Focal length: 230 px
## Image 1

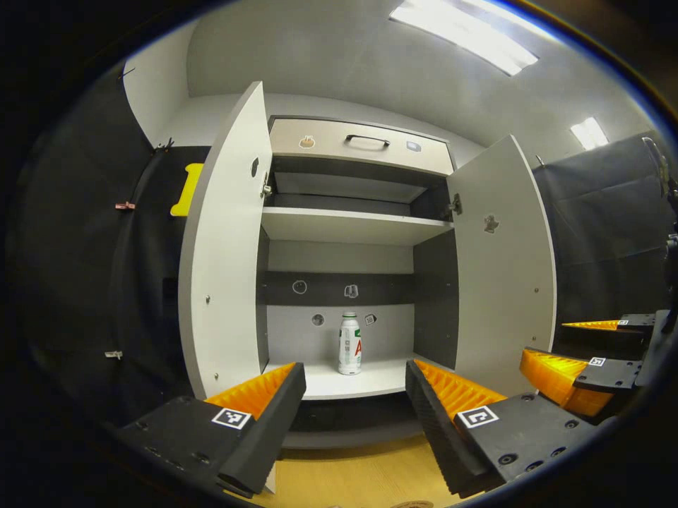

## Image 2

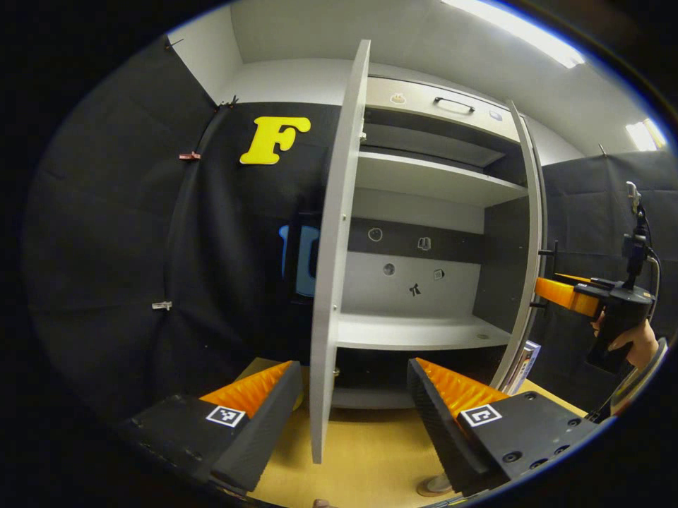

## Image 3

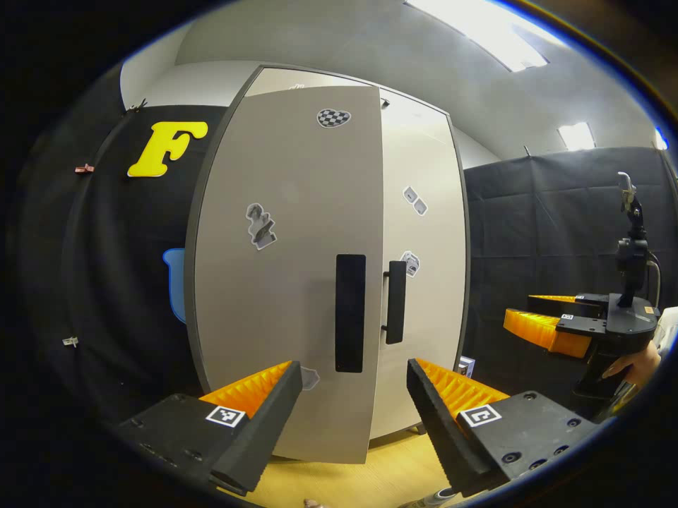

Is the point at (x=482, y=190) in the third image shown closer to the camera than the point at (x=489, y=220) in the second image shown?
no
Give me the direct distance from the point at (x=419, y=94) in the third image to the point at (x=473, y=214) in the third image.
approximately 1.550 m
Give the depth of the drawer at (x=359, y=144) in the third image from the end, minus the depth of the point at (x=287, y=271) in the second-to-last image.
-0.353 m
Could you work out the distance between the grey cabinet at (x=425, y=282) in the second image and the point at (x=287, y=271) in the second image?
approximately 0.529 m
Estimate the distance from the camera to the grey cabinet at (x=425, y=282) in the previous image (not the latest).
approximately 0.725 m
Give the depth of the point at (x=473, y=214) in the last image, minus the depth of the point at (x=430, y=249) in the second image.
0.482 m
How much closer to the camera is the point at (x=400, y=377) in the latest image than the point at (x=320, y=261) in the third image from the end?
0.351 m
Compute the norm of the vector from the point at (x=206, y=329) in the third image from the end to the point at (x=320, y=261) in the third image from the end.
approximately 0.556 m
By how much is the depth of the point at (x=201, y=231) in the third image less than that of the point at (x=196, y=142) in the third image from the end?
0.671 m
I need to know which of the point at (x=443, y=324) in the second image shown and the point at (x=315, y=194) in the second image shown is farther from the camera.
the point at (x=315, y=194) in the second image shown
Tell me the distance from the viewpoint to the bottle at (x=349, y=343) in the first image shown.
approximately 0.549 m
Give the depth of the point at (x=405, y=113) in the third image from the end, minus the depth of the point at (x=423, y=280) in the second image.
1.079 m
